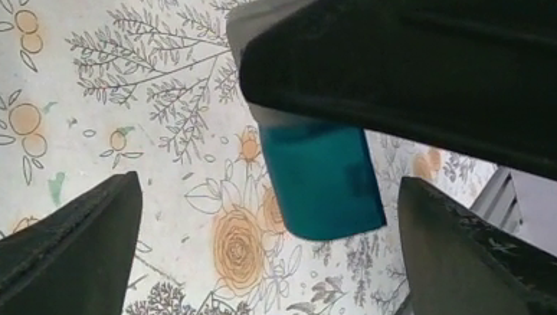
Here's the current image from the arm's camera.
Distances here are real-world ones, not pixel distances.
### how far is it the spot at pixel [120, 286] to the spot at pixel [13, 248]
That's roughly 3.9 cm.

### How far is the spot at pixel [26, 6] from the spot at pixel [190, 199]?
They're about 10.9 cm apart.

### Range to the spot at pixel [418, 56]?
The camera is 11.8 cm from the spot at pixel [418, 56].

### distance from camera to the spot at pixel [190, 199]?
It's 28.4 cm away.

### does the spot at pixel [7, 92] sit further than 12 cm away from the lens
yes

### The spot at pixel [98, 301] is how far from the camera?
About 11.8 cm.

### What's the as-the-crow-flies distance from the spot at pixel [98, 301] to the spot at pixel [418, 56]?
That's roughly 7.6 cm.

